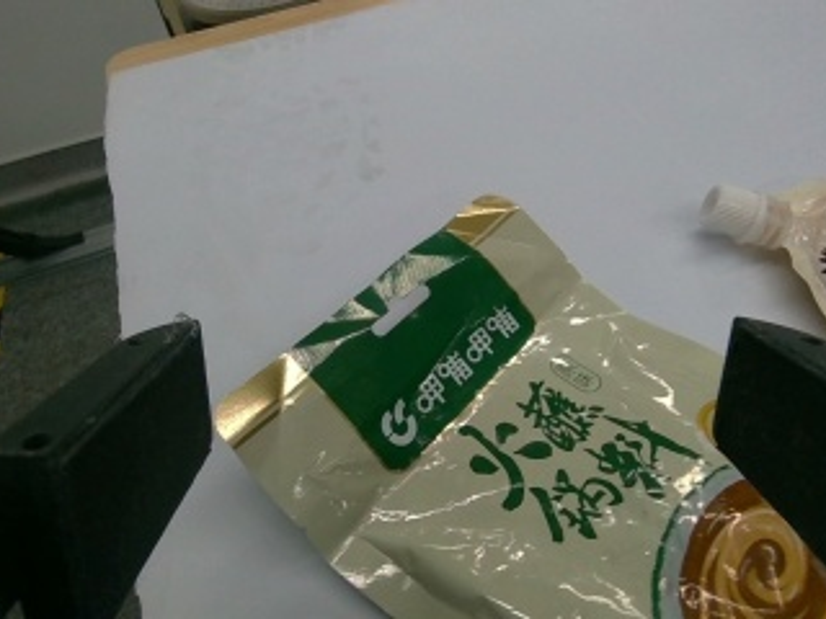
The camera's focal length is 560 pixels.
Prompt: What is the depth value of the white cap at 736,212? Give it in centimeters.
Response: 20.4 cm

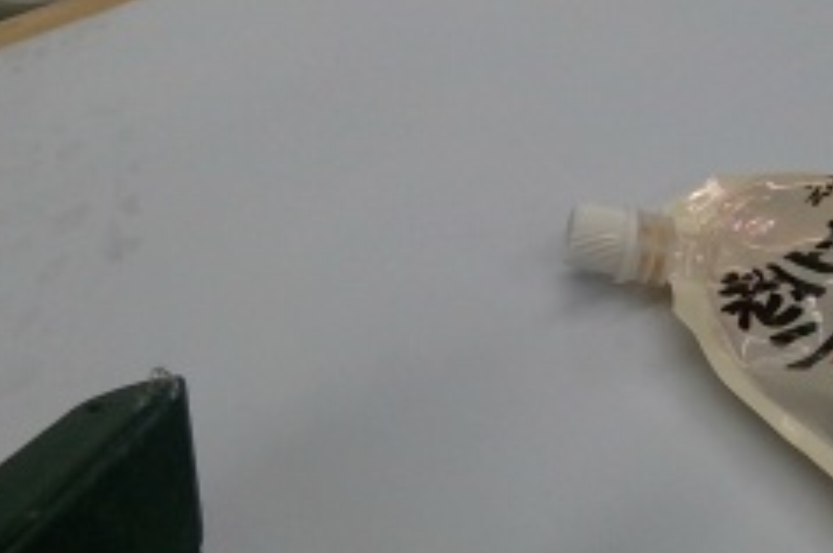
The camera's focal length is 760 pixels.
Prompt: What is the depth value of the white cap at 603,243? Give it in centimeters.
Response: 19.7 cm

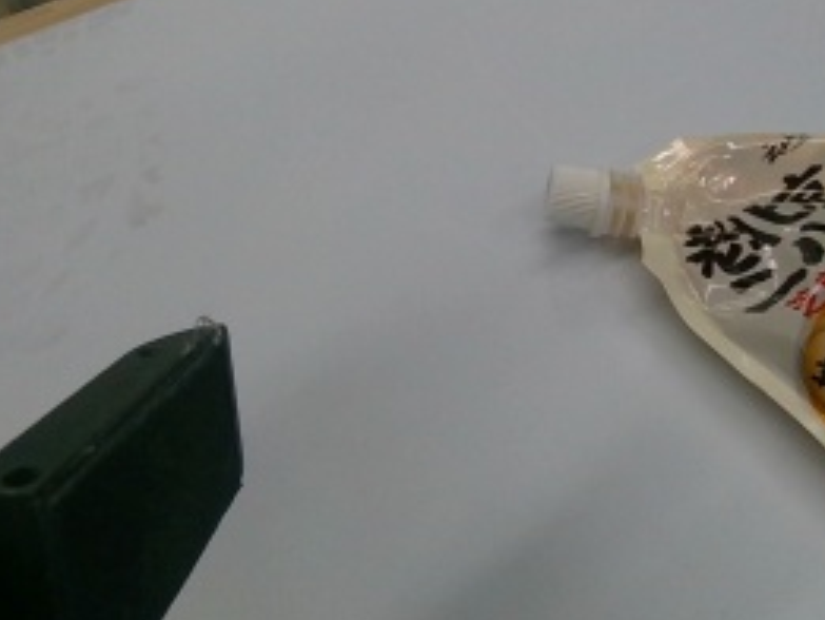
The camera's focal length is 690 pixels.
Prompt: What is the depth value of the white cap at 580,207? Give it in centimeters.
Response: 19.7 cm

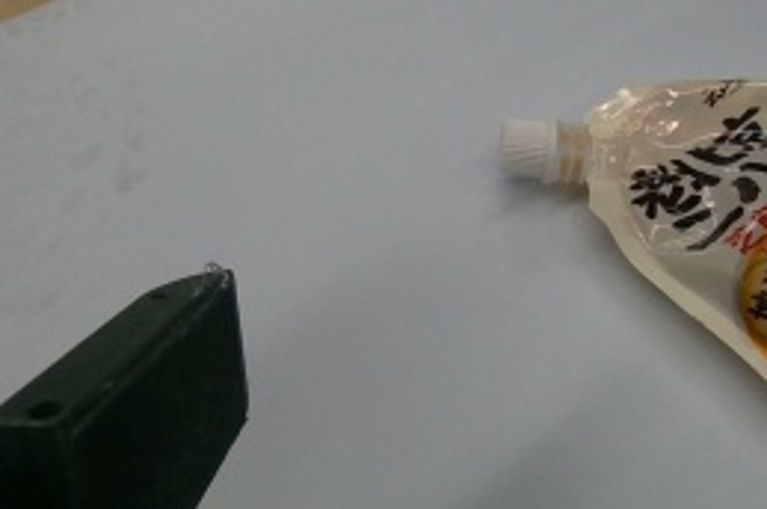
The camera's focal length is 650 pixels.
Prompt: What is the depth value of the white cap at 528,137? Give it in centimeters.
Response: 19.6 cm

